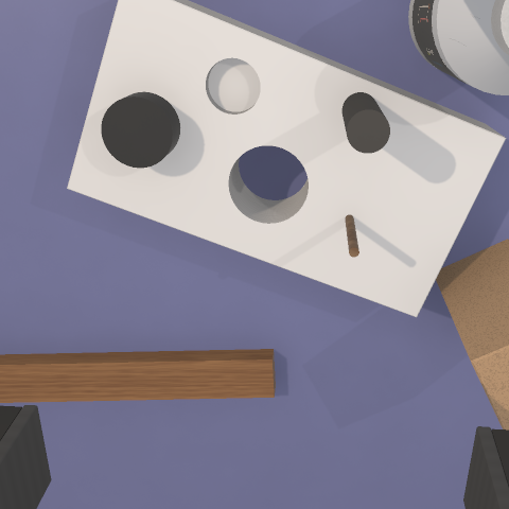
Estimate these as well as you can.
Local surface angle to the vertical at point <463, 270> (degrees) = 0
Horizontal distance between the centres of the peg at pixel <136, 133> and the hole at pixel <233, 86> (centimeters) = 4.5
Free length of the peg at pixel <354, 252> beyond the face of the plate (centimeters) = 4.8
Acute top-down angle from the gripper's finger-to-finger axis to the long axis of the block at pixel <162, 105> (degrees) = 19
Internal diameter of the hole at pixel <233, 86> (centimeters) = 2.5
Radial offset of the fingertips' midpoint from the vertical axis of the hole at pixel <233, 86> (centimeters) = 4.9
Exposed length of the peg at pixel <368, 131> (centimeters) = 5.6
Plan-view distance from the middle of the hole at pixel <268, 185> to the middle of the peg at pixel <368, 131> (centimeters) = 5.6
